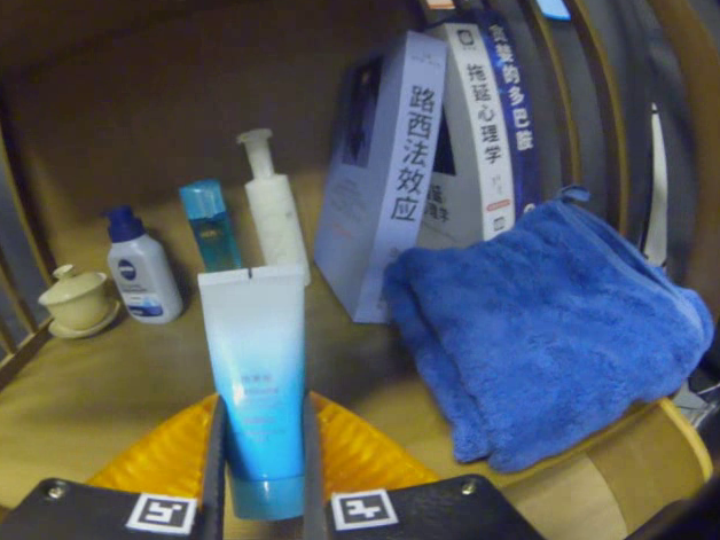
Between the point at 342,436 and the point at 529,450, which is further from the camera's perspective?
the point at 529,450

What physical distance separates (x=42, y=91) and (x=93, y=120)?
0.09 metres

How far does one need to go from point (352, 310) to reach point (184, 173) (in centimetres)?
25.3

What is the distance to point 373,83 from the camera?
28.5 centimetres

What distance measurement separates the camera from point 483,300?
0.20 metres

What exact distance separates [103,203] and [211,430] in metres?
0.38

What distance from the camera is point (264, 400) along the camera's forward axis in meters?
0.13

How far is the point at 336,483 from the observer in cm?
8.4

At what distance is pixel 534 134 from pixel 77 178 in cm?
47.9

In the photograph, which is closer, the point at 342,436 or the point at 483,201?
the point at 342,436

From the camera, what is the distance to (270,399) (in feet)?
0.42

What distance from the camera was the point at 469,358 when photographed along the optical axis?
0.558 ft

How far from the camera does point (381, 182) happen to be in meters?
0.27

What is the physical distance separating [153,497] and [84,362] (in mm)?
303

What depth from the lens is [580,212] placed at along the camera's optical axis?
0.24m

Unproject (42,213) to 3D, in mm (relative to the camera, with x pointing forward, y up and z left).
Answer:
(334, 78, 382)

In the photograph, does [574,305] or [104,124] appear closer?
[574,305]

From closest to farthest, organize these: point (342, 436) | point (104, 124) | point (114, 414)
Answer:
point (342, 436) → point (114, 414) → point (104, 124)

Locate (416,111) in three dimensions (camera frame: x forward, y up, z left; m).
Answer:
(0.244, 0.126, -0.046)

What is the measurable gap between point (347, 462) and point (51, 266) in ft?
1.52

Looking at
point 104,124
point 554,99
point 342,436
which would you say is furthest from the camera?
point 104,124

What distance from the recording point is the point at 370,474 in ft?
0.29

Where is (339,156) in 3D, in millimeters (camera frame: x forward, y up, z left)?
(367, 132, 17)
